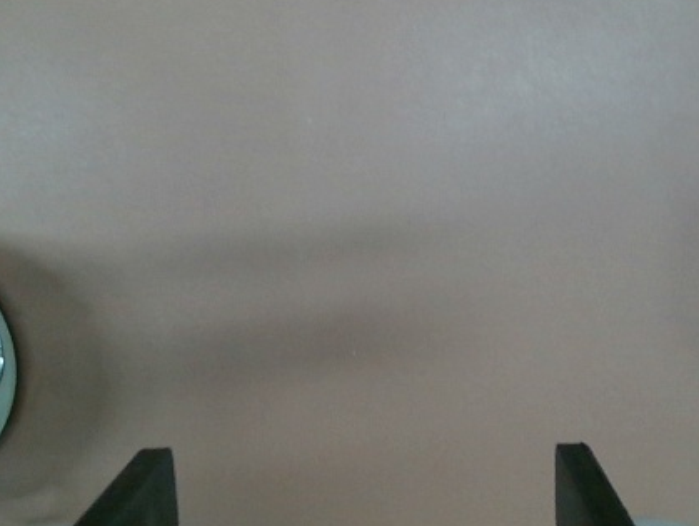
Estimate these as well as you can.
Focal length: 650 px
the spot at (296, 45) range from camera (cm) = 55
the spot at (87, 117) depth (cm) = 59
dist the spot at (249, 22) to the spot at (676, 221) (cm) = 41
depth to the spot at (522, 500) (cm) = 59
depth of the spot at (631, 458) (cm) = 57
